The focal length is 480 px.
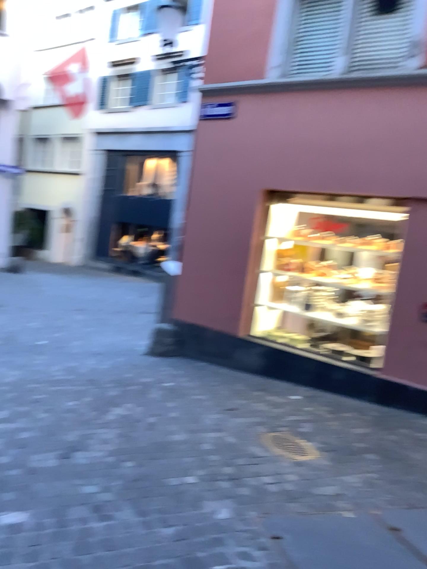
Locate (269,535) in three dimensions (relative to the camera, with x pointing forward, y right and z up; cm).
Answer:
(233, 27, -126)

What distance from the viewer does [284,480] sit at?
116 inches

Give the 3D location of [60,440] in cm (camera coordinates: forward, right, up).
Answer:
(321, -103, -109)

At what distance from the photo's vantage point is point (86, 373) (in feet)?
16.2

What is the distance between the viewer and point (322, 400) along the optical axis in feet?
16.1

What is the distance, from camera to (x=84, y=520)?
228cm

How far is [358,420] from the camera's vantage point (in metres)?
4.34

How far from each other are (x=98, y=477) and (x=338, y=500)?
139 centimetres

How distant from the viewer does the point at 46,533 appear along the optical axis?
7.08 ft

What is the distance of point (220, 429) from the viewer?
3.74 meters

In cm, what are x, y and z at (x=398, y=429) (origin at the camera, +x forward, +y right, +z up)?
(421, 163, -133)

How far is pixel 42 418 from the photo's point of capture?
3.61 metres

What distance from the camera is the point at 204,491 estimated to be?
2.69 meters

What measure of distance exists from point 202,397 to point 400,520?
2244 millimetres
